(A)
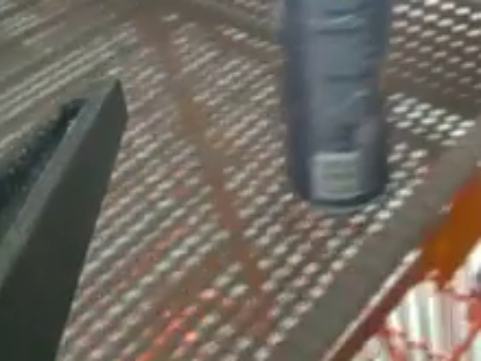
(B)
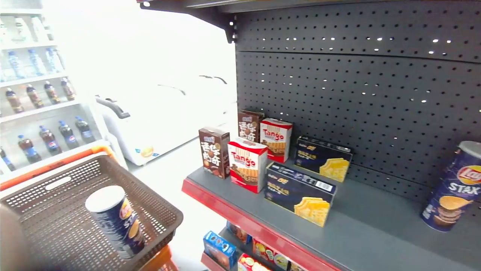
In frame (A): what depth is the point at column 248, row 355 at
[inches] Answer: About 13.9 in.
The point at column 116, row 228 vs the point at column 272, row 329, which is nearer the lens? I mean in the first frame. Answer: The point at column 272, row 329.
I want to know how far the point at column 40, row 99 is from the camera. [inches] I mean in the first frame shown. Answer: About 20.4 in.
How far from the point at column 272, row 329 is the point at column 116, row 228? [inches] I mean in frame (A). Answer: About 4.5 in.
